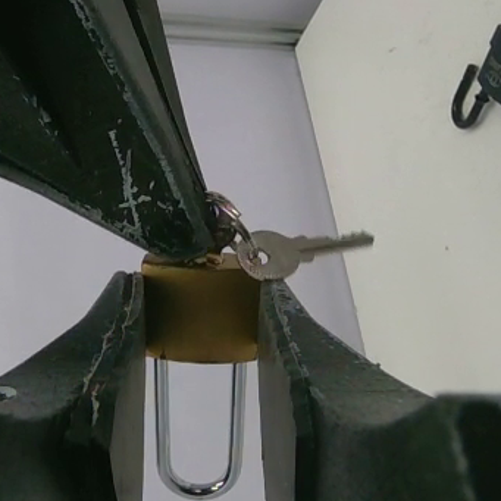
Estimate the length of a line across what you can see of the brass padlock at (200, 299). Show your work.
Real span ≈ 2.4 cm
Edges: (200, 262), (200, 362)
Span in pixels = 362 − 262 = 100 px
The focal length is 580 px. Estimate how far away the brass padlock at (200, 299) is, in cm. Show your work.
Depth = focal length × real span ÷ span in pixels = 580 × 2.4 ÷ 100 = 13.9 cm
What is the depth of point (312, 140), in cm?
84.4
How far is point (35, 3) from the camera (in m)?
0.12
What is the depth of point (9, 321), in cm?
65.3
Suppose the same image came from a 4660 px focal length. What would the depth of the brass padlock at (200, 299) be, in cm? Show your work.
Depth = focal length × real span ÷ span in pixels = 4660 × 2.4 ÷ 100 = 111.8 cm
